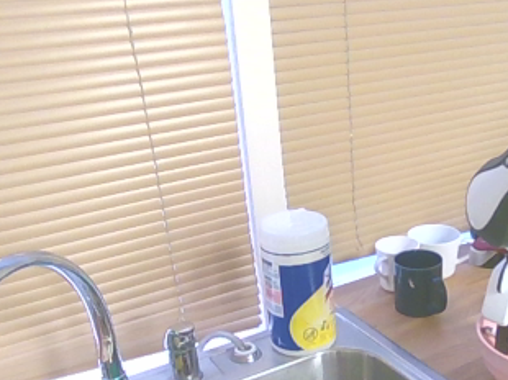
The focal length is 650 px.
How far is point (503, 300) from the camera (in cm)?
81.3
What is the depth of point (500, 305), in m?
0.82
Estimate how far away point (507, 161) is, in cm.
67.5
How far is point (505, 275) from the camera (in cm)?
80.7
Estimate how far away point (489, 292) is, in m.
0.82
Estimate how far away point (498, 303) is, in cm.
81.8
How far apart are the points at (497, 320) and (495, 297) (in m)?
0.03
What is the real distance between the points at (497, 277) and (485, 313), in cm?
5.2
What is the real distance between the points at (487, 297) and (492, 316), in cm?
2.7
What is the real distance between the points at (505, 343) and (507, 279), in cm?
13.6
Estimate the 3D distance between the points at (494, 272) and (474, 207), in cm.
12.9
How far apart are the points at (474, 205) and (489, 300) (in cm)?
15.8
